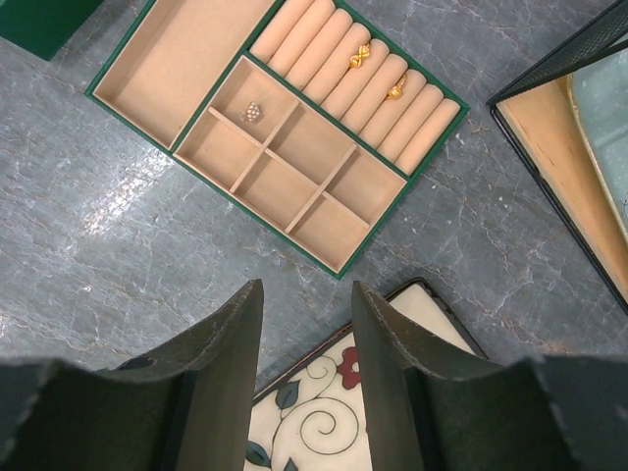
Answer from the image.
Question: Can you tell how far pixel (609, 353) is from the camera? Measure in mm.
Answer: 323

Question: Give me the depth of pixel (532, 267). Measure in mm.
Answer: 310

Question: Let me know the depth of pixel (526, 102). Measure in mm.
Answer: 279

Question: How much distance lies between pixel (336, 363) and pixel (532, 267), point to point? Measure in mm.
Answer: 177

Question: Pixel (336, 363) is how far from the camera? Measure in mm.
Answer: 293

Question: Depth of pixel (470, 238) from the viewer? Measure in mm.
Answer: 304

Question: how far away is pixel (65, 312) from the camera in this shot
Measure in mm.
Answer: 291

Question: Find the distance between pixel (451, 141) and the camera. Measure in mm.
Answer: 294

